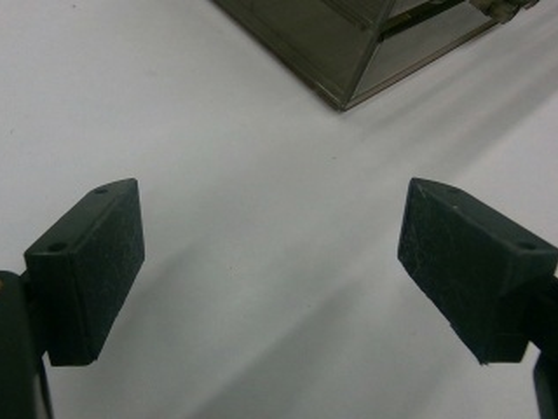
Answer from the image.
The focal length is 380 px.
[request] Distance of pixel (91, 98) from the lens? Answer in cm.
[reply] 14.0 cm
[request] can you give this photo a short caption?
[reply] open gripper above a pale surface
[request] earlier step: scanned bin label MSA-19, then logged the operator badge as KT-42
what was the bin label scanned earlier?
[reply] MSA-19
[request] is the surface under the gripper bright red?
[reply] no, it's whitish grey
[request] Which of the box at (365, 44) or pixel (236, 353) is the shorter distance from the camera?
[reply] pixel (236, 353)
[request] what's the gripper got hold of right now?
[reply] nothing, it's empty
